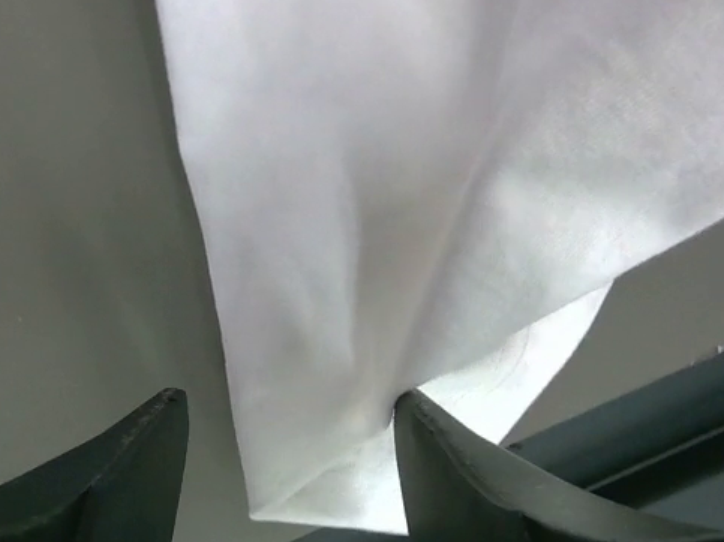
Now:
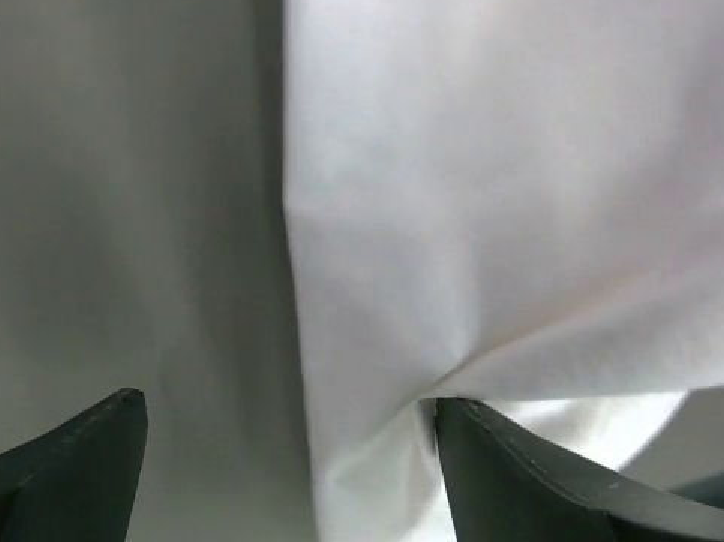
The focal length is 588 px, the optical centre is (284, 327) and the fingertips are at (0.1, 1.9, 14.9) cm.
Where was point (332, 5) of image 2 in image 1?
out of view
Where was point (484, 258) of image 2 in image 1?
[355, 171]
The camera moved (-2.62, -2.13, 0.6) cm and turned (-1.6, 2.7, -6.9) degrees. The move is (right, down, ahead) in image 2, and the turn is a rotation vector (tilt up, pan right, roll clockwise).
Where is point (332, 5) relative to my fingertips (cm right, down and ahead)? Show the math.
In image 1: out of view, so can't triangulate
Depth ≈ 13.2 cm
Right of the camera = (x − centre x) × depth ÷ focal length = (332 − 284) × 13.2 ÷ 588 = 1.1 cm
Down from the camera = (y − centre y) × depth ÷ focal length = (5 − 327) × 13.2 ÷ 588 = -7.2 cm
Offset = (right, down, depth) − fingertips = (1.1, -7.2, 13.2) − (0.1, 1.9, 14.9) = (1.0, -9.1, -1.7) cm
Between the fingers? no
